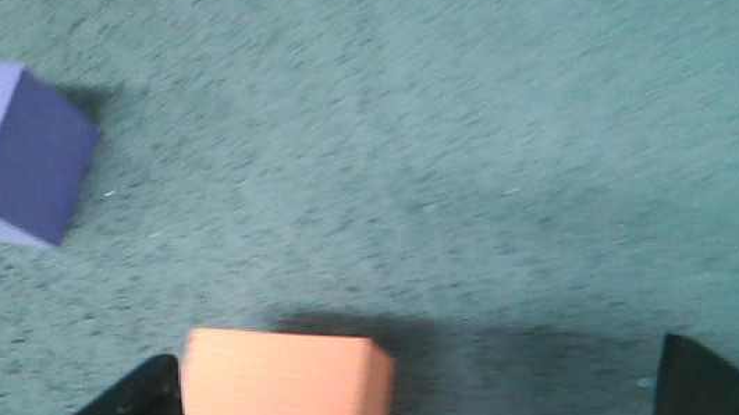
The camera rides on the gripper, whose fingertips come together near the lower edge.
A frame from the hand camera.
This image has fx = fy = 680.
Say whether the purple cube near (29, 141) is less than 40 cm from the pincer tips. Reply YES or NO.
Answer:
YES
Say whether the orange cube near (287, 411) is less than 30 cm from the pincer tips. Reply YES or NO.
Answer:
YES
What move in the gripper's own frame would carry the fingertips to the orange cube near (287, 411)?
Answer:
left 4.2 cm, down 6.7 cm, forward 8.4 cm
